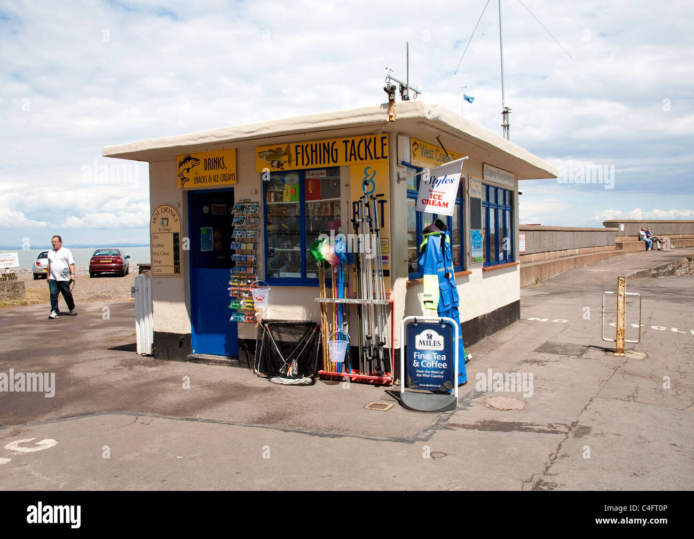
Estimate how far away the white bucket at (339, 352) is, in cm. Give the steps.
Edges: (337, 339), (337, 362)
Actual span: about 30.7 cm
Span in pixels = 362 - 339 = 23 px
Focal length: about 540 px
Distance from the camera = focal length * actual span / span in pixels = 540 * 30.7 / 23 = 720.8 cm
